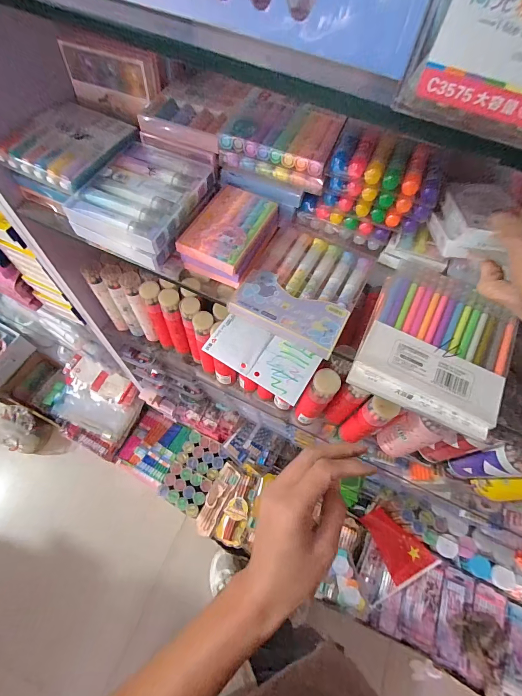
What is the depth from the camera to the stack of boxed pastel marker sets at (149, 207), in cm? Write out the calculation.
Edge pixels: (169, 151), (101, 249)
Actual span across the line of sight ~ 14.4 cm
Span in the image = sqrt((169 - 101)**2 + (249 - 151)**2) = 119 px
Focal length ~ 330 px
Depth = focal length * actual span / span in the image = 330 * 14.4 / 119 = 39.9 cm
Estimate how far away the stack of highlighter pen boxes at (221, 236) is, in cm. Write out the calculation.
Edge pixels: (255, 194), (199, 275)
Actual span across the line of sight ~ 11.9 cm
Span in the image = sqrt((255 - 199)**2 + (275 - 194)**2) = 98 px
Depth = focal length * actual span / span in the image = 330 * 11.9 / 98 = 40.1 cm
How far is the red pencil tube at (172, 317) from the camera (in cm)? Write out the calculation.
Edge pixels: (167, 289), (180, 353)
Actual span across the line of sight ~ 12.0 cm
Span in the image = sqrt((180 - 167)**2 + (353 - 289)**2) = 65 px
Depth = focal length * actual span / span in the image = 330 * 12.0 / 65 = 60.9 cm
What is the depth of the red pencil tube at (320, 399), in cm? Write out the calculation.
Edge pixels: (334, 370), (299, 423)
Actual span across the line of sight ~ 10.4 cm
Span in the image = sqrt((334 - 299)**2 + (423 - 370)**2) = 64 px
Depth = focal length * actual span / span in the image = 330 * 10.4 / 64 = 53.6 cm
